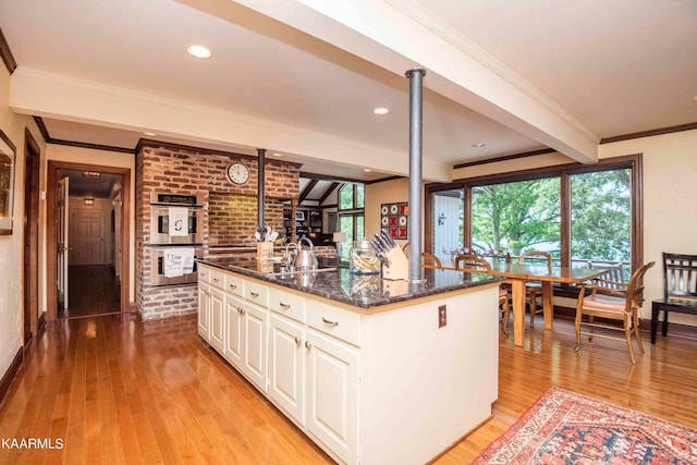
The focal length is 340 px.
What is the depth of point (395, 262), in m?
2.07
